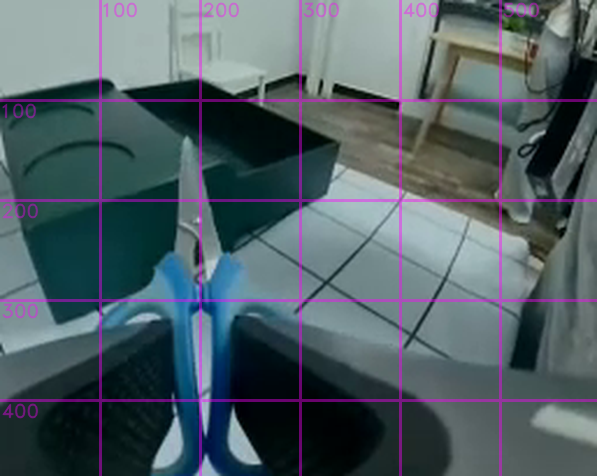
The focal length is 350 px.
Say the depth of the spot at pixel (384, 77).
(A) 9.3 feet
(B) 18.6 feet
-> (A)
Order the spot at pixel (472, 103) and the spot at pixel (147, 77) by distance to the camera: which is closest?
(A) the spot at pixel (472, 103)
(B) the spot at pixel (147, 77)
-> (B)
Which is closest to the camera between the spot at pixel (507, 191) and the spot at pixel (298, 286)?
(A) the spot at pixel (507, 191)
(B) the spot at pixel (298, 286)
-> (B)
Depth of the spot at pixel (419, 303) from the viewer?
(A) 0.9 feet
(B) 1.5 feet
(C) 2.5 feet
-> (A)
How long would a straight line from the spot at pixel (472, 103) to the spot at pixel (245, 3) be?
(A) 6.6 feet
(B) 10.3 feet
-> (A)
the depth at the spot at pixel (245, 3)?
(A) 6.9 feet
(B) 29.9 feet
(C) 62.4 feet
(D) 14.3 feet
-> (A)
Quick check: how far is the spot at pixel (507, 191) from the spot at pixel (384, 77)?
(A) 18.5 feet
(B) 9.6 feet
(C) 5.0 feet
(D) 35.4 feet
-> (C)
